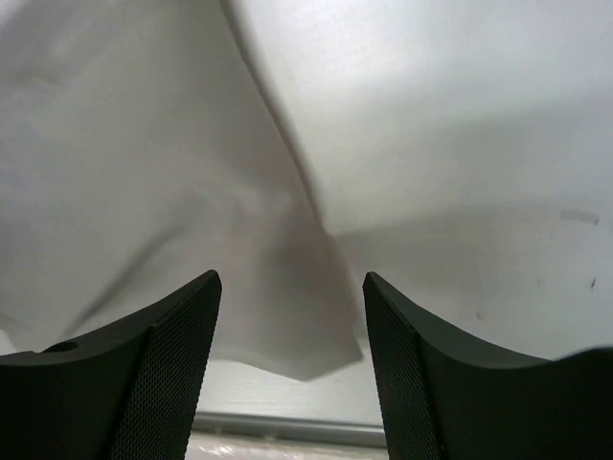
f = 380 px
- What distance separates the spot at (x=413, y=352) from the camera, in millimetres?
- Around 80 millimetres
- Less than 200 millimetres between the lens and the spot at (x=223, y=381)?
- Nope
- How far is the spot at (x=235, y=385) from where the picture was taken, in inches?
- Around 11.8 inches
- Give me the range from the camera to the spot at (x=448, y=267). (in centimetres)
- Around 19.5 centimetres
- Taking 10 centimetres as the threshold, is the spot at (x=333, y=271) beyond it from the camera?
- Yep
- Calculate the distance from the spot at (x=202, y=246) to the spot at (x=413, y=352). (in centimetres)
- Around 17.5 centimetres
